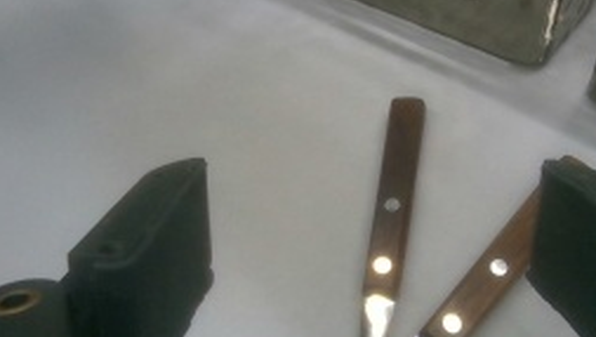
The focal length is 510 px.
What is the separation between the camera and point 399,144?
222 millimetres

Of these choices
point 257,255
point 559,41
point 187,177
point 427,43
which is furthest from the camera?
point 427,43

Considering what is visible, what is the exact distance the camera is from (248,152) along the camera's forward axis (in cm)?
24.7

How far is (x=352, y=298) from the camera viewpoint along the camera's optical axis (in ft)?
0.635

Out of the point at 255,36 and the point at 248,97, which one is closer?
the point at 248,97

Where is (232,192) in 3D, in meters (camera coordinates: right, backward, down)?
(-0.029, -0.234, 0.011)

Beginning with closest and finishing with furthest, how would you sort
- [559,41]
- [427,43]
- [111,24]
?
[559,41], [427,43], [111,24]

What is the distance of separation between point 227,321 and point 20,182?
13.7cm

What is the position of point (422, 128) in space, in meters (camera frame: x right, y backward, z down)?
(0.056, -0.227, -0.018)

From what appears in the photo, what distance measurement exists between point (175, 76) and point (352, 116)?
4.23 inches

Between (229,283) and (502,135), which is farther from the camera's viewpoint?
(502,135)

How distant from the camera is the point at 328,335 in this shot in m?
0.186

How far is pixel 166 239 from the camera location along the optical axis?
7.7 cm

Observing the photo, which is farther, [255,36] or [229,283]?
[255,36]

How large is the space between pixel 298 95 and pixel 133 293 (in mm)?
206

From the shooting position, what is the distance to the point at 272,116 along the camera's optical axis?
25.9 centimetres

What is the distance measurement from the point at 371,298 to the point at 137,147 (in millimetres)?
142

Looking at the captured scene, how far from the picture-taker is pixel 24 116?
29.0 centimetres

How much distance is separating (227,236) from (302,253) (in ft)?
0.112

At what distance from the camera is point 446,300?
0.585 feet

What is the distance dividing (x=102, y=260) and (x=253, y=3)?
0.917 ft

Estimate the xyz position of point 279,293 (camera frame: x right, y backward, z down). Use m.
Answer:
(-0.007, -0.200, 0.048)

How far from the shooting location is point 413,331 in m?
0.181
